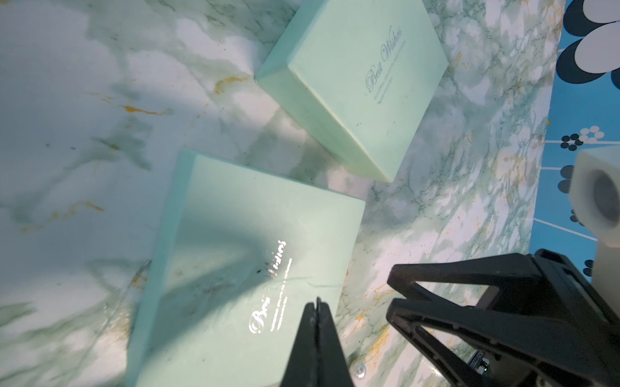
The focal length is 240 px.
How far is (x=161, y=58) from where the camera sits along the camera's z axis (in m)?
0.099

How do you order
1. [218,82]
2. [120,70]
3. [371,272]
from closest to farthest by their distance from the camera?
[120,70] → [218,82] → [371,272]

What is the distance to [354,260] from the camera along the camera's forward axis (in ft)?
0.638

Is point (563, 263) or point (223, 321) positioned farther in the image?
point (563, 263)

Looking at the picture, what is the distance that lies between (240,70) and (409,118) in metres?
0.102

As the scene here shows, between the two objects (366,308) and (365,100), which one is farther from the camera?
(366,308)

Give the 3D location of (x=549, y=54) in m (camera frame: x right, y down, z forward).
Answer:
(0.429, -0.234, 0.422)

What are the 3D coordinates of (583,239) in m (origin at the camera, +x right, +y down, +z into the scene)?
(0.571, 0.090, 0.509)

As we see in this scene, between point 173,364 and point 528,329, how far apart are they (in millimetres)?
149

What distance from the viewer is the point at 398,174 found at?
21.0 cm

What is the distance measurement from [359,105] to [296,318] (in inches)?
4.16

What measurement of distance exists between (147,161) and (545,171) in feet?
2.339

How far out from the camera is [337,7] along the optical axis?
10.4cm

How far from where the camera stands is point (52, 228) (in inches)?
3.50

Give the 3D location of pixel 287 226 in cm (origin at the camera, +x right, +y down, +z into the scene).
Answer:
(-1.0, 1.4, 10.9)

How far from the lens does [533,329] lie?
110 mm

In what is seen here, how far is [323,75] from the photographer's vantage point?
0.348ft

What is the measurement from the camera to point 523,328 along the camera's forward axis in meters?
0.110

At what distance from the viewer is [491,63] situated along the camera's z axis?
28.6cm

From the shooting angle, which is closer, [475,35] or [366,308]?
[366,308]

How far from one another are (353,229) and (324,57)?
0.274 ft

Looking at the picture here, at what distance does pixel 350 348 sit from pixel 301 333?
0.526ft

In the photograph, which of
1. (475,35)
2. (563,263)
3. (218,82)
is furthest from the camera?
(475,35)
